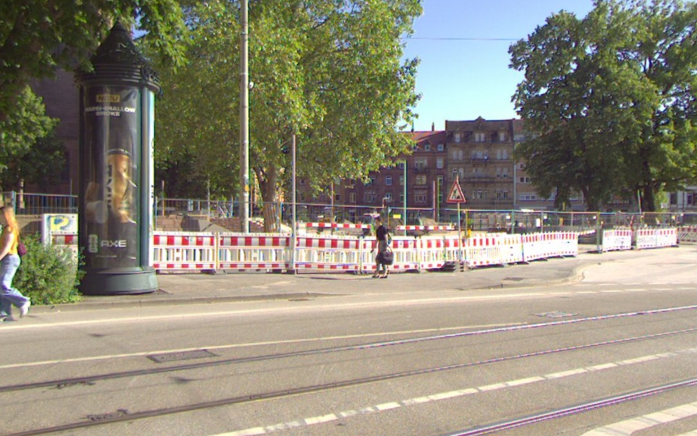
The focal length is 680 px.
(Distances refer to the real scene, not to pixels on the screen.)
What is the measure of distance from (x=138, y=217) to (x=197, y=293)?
75.0 inches

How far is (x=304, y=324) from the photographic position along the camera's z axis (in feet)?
30.8

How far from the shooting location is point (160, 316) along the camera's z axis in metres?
10.1

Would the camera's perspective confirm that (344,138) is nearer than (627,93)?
Yes

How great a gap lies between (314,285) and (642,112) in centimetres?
4862

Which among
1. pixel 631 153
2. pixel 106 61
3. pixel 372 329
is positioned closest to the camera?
pixel 372 329

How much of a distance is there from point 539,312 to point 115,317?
6.38 m

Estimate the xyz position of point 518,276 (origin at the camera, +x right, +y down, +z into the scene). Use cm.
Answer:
(415, 137, 1684)

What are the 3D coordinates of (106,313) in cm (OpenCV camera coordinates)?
(-374, 142, 1030)

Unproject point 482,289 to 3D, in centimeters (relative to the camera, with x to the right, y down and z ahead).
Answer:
(276, 144, 1424)

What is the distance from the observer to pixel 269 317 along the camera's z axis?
992cm

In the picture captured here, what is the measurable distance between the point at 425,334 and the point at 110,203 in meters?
7.26

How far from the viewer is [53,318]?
9848 mm

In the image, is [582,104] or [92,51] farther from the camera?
[582,104]

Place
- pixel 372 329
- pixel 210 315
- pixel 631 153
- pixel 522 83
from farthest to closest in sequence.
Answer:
pixel 522 83 > pixel 631 153 > pixel 210 315 > pixel 372 329

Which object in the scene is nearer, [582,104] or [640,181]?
[582,104]

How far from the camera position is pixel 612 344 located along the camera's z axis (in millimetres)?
7951

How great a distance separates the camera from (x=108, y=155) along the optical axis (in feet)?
42.4

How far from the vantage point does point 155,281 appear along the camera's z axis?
48.2 ft

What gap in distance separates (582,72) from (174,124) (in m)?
42.7

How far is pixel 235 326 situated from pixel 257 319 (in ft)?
2.63

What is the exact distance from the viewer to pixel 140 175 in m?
13.3

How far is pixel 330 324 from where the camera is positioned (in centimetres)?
930
